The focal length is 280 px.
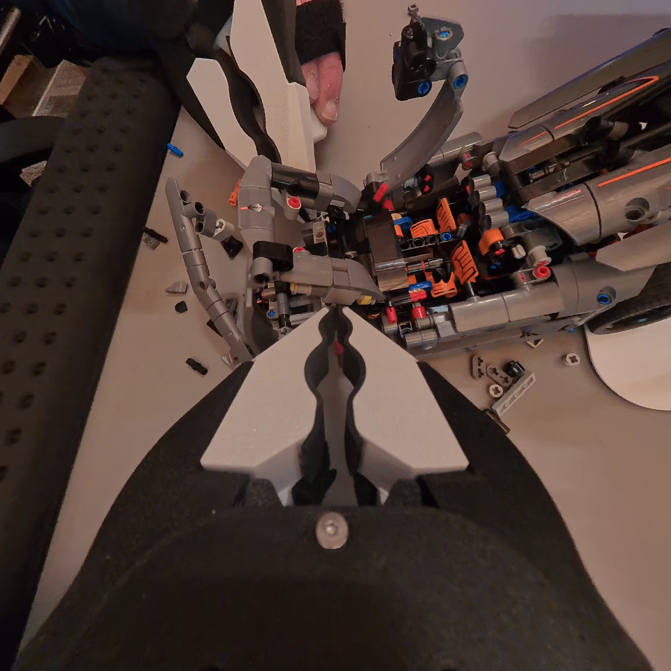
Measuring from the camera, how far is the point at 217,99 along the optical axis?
0.16m

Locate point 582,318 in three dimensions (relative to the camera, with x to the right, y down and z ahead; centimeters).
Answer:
(12.6, -0.9, 14.4)

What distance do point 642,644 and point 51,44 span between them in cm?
62.9

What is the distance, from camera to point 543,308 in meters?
0.13

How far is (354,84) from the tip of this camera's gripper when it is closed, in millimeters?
246

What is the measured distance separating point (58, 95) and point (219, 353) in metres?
2.20

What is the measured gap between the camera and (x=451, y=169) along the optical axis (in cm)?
16.3

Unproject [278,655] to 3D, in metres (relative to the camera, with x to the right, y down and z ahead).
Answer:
(-0.008, 0.042, 0.037)

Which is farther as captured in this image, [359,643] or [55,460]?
[55,460]

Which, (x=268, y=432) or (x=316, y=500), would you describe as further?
(x=316, y=500)

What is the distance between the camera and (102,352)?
0.21 metres

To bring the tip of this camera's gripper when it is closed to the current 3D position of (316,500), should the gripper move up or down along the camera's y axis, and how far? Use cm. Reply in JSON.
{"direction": "down", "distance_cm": 11.2}

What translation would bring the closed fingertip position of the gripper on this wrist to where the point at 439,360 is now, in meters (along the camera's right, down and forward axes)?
(0.066, 0.031, 0.029)

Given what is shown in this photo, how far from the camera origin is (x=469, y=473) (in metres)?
0.06

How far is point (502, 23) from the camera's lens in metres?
0.26

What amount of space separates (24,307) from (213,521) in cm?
26.3

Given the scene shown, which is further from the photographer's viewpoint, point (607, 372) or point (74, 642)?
point (607, 372)

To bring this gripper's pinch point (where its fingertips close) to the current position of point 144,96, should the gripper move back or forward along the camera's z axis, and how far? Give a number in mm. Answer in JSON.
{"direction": "forward", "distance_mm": 110}

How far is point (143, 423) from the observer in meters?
0.19

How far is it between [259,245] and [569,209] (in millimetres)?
130

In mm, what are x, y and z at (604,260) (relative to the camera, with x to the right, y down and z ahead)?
(110, -30, 115)

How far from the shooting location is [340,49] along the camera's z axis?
0.17 meters

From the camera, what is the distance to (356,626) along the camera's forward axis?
4.0 centimetres

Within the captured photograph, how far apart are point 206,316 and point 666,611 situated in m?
0.30

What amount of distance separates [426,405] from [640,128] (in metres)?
0.15

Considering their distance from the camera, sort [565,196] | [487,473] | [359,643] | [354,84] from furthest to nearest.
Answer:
[354,84]
[565,196]
[487,473]
[359,643]

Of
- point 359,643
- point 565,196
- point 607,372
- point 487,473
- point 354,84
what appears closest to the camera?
point 359,643
